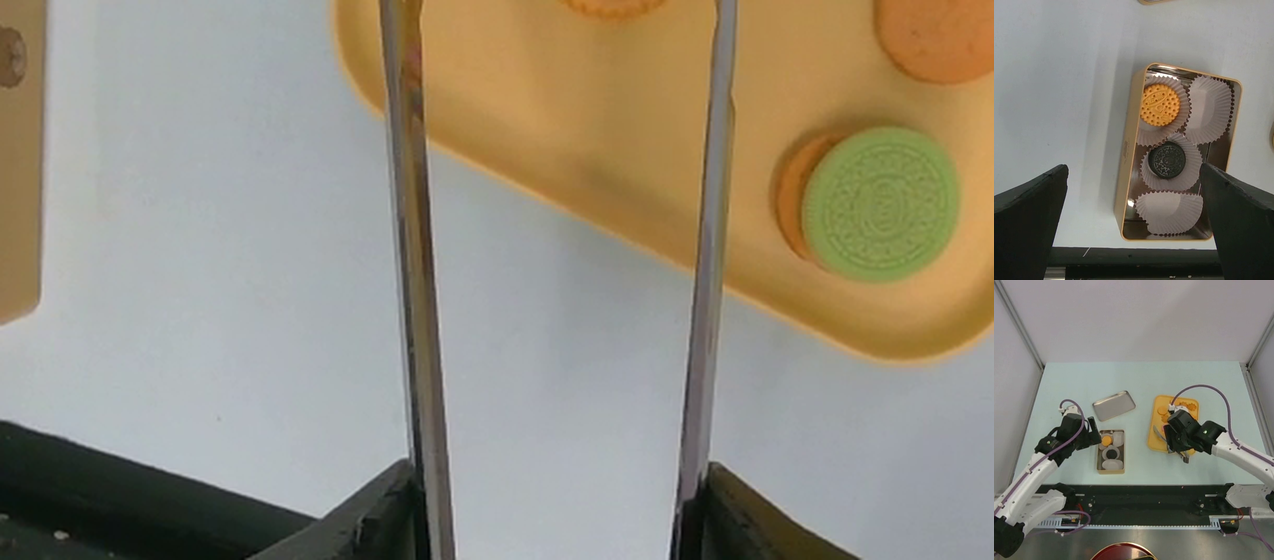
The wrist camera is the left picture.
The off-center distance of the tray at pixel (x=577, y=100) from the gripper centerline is 0.5 centimetres right.
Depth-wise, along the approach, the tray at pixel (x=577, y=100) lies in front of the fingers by 13.9 centimetres.
